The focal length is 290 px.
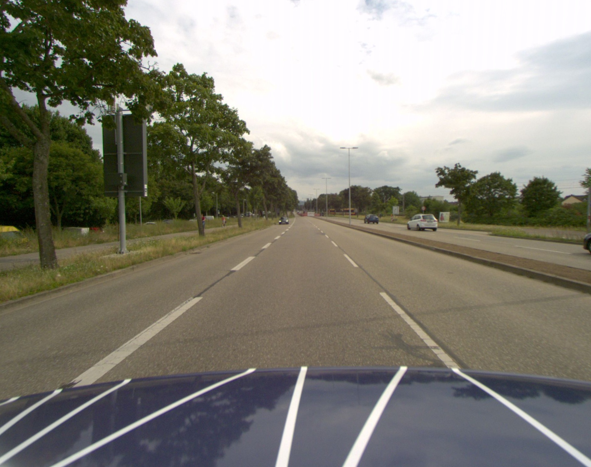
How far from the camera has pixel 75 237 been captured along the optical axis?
17619 millimetres

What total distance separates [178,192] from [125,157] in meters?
51.3

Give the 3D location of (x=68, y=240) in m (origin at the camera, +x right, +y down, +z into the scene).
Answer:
(-11.87, 0.36, 15.88)

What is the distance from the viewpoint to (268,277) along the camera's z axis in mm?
8306

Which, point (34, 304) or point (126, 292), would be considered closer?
point (34, 304)

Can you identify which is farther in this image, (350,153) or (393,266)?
(350,153)

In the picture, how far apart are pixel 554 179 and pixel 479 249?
215 feet

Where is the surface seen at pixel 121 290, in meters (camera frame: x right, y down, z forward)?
(-4.24, 1.39, 7.45)

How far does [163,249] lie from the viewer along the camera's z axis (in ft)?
41.7

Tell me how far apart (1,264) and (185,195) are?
51135mm

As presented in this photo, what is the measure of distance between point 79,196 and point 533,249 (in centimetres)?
3932

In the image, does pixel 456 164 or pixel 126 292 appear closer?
pixel 126 292

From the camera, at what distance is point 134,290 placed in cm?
741

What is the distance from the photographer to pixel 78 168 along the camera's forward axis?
32797mm

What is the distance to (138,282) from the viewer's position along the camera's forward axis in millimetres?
8447

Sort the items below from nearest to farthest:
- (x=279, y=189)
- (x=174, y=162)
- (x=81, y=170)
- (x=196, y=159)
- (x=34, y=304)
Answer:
1. (x=34, y=304)
2. (x=196, y=159)
3. (x=174, y=162)
4. (x=81, y=170)
5. (x=279, y=189)

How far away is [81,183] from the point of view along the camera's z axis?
32.1 m

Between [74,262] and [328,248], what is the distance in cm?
928

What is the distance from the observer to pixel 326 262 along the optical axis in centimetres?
934

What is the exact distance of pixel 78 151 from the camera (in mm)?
33119

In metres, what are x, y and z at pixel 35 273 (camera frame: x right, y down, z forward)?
(-6.38, 0.98, 7.53)

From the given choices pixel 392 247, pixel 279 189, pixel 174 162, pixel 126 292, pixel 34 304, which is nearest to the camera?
pixel 34 304

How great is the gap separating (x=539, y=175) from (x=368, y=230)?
55.9 meters
